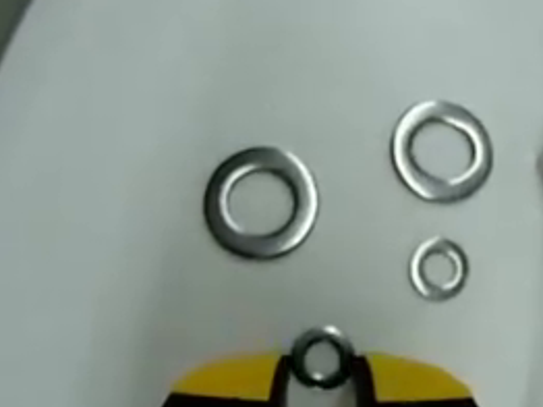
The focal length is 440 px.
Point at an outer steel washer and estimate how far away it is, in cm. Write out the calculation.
Location: (274, 160)
Endpoints: (204, 203), (318, 203)
Span in pixels = 318 - 204 = 114 px
Real span ≈ 3.6 cm
Depth = focal length · real span / span in pixels = 440 · 3.6 / 114 = 13.9 cm
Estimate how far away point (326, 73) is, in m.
0.152
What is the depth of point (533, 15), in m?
0.162
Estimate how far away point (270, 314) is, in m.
0.126
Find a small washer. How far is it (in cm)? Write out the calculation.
Location: (436, 248)
Endpoints: (438, 237), (438, 300)
Span in pixels = 300 - 237 = 63 px
Real span ≈ 2.0 cm
Depth = focal length · real span / span in pixels = 440 · 2.0 / 63 = 14.0 cm
